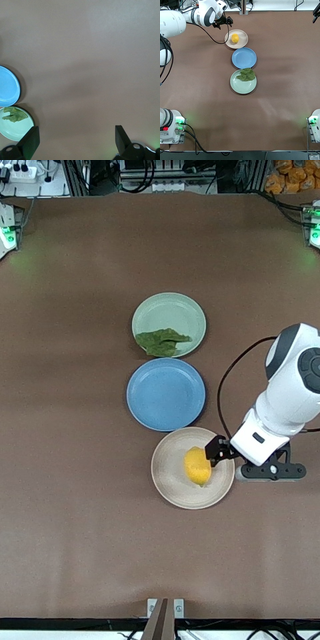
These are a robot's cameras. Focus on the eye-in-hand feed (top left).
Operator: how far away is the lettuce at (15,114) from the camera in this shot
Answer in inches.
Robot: 24.6 inches
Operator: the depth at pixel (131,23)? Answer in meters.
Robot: 0.446 meters
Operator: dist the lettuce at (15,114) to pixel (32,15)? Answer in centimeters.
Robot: 45.0 centimeters
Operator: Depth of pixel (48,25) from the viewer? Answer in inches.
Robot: 19.5 inches
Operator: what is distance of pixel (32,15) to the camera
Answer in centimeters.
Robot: 49.2 centimeters
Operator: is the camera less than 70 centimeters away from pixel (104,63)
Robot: Yep
